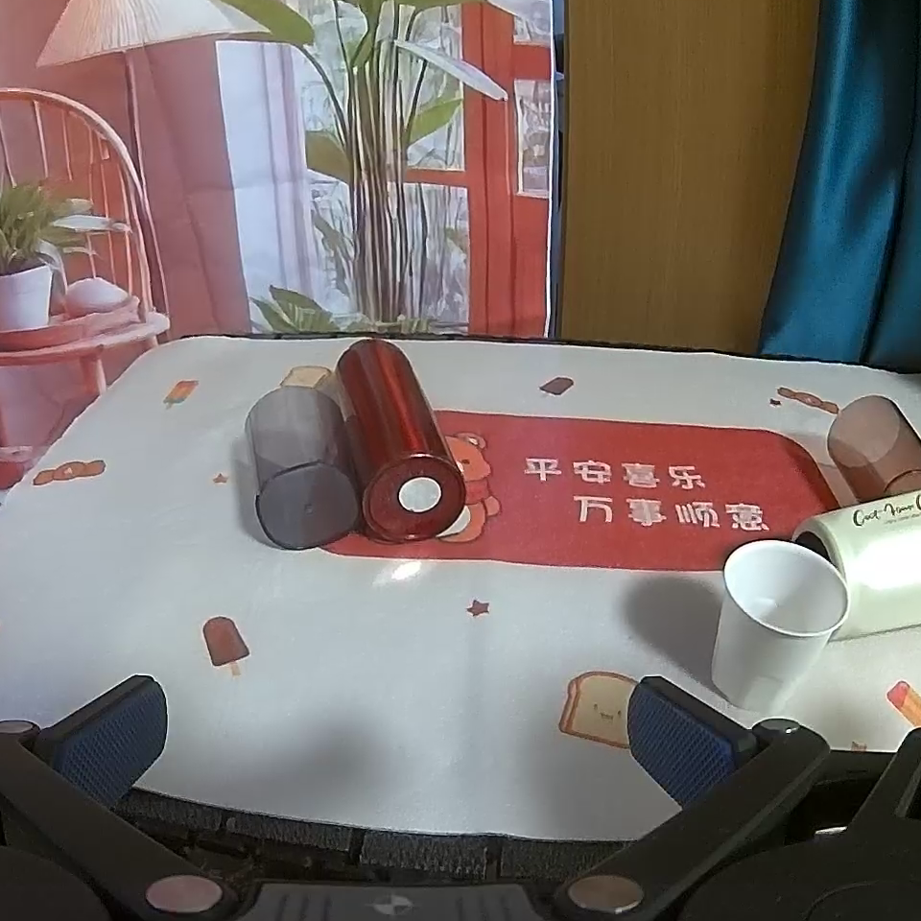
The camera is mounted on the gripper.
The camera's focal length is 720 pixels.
[request] Width across the red cylinder at (409, 475), please. Roughly is fine. Tell me briefly.
[reply] The true width of the red cylinder at (409, 475) is 0.06 m.
